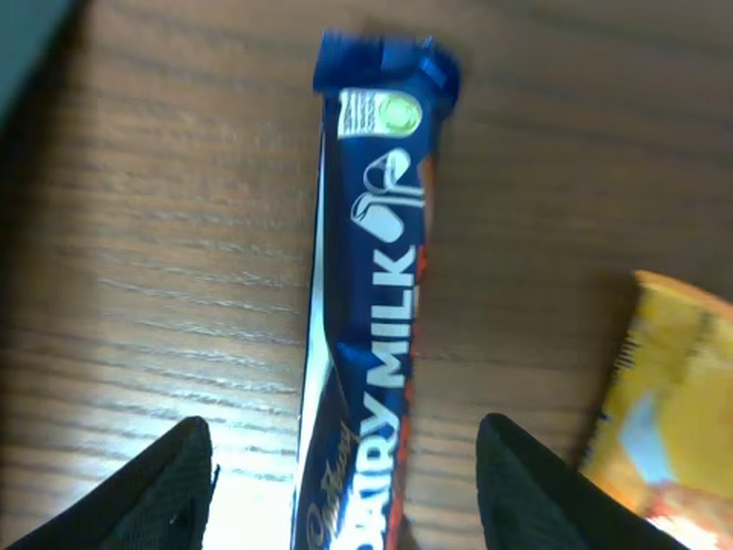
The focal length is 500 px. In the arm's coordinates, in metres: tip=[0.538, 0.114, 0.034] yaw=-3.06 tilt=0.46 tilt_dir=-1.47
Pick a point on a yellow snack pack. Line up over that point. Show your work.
Yellow snack pack: at (716, 413)
Where the gripper would land: (338, 424)
Gap right in the image ≈ 0.085 m
Gap up in the image ≈ 0.004 m
Image right, in the arm's axes = (cos(yaw), sin(yaw)) = (cos(-3.06), sin(-3.06)) = (-0.997, -0.082)
Image up, in the arm's axes = (-sin(yaw), cos(yaw)) = (0.082, -0.997)
Move = gap right × image right + gap up × image up = 0.085 × (-0.997, -0.082) + 0.004 × (0.082, -0.997) = (-0.084, -0.011) m
Target = tip + move = (0.538, 0.114) + (-0.084, -0.011) = (0.454, 0.103) m
Length of the move = √((-0.084)² + (-0.011)²) = 0.085 m
Lined up to begin with (within 0.02 m)? 0.085 ≥ 0.02, so no
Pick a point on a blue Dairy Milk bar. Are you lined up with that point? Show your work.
Blue Dairy Milk bar: at (373, 306)
Where the gripper would land: (338, 424)
Gap right in the image ≈ 0.008 m
Gap up in the image ≈ 0.027 m
Image right, in the arm's axes = (cos(yaw), sin(yaw)) = (cos(-3.06), sin(-3.06)) = (-0.997, -0.082)
Image up, in the arm's axes = (-sin(yaw), cos(yaw)) = (0.082, -0.997)
Move = gap right × image right + gap up × image up = 0.008 × (-0.997, -0.082) + 0.027 × (0.082, -0.997) = (-0.006, -0.028) m
Target = tip + move = (0.538, 0.114) + (-0.006, -0.028) = (0.532, 0.086) m
Length of the move = √((-0.006)² + (-0.028)²) = 0.029 m
Lined up (within 0.02 m)? 0.029 ≥ 0.02, so no
